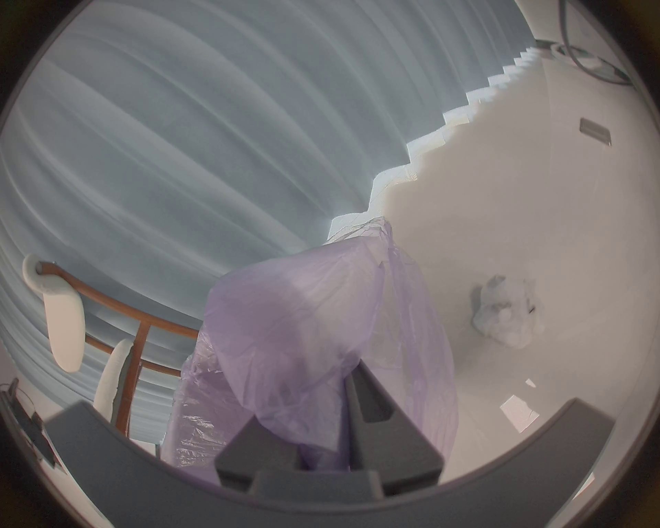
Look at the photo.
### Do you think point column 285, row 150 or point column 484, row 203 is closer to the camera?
Point column 484, row 203

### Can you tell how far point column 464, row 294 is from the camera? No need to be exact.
255 mm

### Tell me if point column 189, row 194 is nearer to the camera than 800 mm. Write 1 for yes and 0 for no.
1

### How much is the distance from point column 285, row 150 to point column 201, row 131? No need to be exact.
193 mm

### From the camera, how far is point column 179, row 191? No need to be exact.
338 mm

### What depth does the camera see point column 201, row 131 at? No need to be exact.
271 mm

